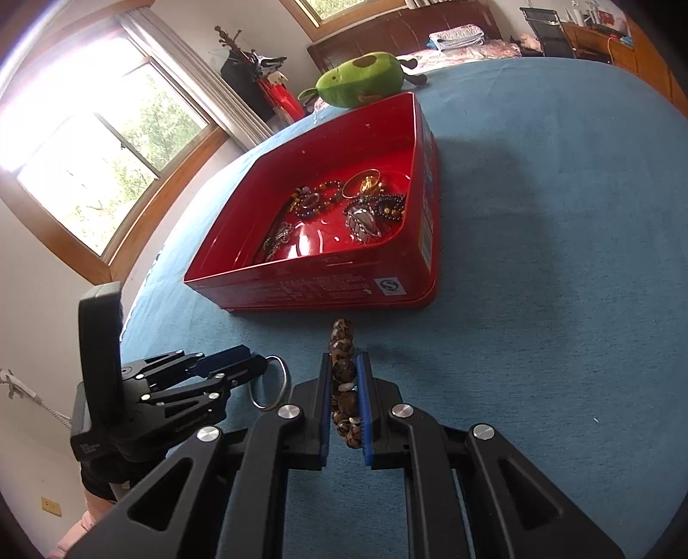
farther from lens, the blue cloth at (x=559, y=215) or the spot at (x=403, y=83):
The spot at (x=403, y=83)
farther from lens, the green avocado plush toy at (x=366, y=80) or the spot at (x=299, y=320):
The green avocado plush toy at (x=366, y=80)
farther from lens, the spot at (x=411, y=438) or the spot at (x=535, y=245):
The spot at (x=535, y=245)
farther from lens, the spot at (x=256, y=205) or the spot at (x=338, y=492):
The spot at (x=256, y=205)
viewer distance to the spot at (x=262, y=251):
313 mm
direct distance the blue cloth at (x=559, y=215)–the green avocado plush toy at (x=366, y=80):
432 mm
